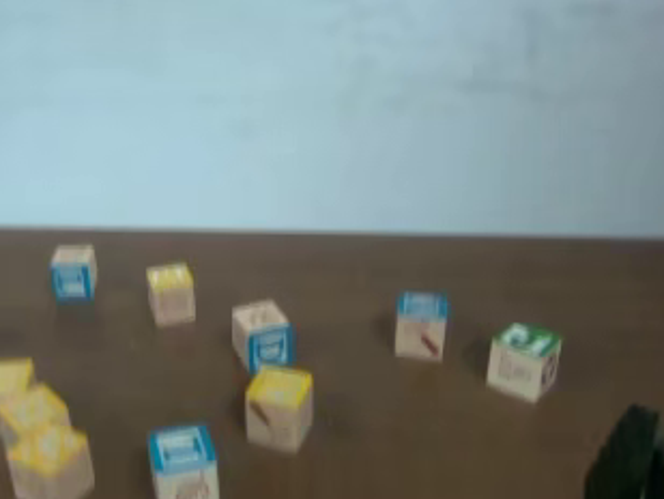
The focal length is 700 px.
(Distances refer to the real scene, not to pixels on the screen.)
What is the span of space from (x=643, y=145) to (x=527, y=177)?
0.093 m

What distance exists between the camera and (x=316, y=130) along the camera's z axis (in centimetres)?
62.0

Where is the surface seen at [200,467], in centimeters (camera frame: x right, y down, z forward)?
(-6.4, 10.5, 33.4)

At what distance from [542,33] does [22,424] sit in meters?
0.486

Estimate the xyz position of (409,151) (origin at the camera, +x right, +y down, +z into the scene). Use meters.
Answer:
(0.064, -0.086, 0.633)

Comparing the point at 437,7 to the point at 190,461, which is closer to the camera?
the point at 190,461

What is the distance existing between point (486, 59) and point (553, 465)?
335 millimetres

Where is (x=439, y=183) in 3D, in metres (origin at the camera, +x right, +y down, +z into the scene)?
(0.091, -0.059, 0.649)

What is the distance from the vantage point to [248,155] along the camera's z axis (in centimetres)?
63.0

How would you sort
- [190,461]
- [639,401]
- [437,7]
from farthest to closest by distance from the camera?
1. [437,7]
2. [639,401]
3. [190,461]

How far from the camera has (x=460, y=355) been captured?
48.9cm

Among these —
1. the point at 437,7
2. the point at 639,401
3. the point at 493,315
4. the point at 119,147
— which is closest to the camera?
the point at 639,401

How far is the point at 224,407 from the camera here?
42.4 cm

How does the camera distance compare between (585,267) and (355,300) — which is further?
(585,267)

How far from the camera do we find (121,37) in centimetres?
57.6

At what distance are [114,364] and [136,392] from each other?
0.036m

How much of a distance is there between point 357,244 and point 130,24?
0.912 ft

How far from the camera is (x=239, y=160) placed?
0.630 metres

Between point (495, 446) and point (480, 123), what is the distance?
0.999 ft

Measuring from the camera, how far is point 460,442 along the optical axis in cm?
41.2

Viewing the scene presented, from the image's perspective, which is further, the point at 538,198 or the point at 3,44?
the point at 538,198

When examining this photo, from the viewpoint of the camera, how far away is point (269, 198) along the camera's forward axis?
2.131ft

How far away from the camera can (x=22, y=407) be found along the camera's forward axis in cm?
36.2
